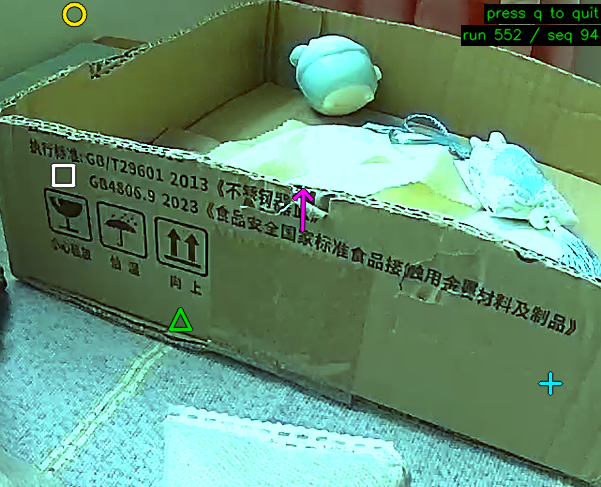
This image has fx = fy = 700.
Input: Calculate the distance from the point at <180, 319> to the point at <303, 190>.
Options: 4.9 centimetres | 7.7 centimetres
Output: 7.7 centimetres
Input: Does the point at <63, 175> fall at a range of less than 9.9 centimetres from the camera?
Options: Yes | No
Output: No
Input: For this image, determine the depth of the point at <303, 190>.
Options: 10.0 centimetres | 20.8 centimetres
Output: 20.8 centimetres
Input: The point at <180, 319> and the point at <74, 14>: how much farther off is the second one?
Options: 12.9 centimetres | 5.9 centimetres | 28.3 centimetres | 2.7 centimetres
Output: 28.3 centimetres
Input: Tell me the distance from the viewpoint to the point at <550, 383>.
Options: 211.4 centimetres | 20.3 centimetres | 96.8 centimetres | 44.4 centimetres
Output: 20.3 centimetres
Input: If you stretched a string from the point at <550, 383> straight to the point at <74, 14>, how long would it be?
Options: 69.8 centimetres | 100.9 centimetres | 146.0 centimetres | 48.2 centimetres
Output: 48.2 centimetres
